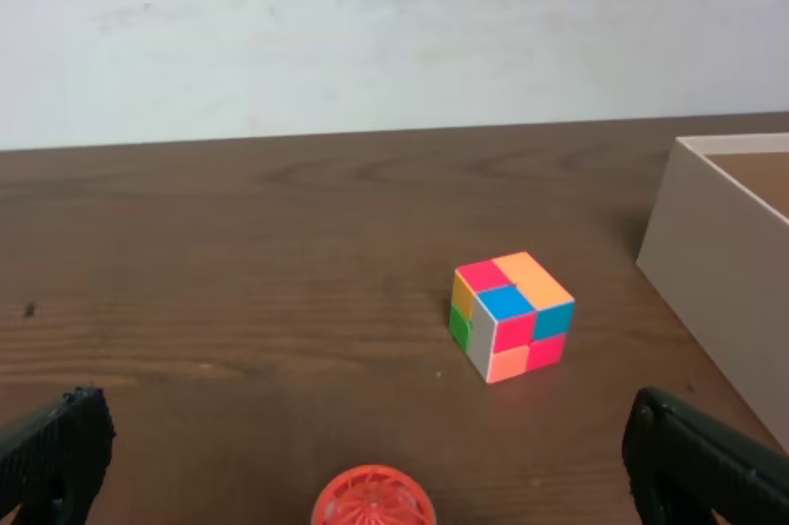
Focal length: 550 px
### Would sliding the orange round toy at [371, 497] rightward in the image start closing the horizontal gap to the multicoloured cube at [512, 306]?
Yes

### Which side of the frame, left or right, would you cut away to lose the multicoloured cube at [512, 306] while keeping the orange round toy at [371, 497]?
Right

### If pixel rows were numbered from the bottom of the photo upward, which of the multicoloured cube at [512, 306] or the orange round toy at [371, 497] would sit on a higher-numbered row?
The multicoloured cube

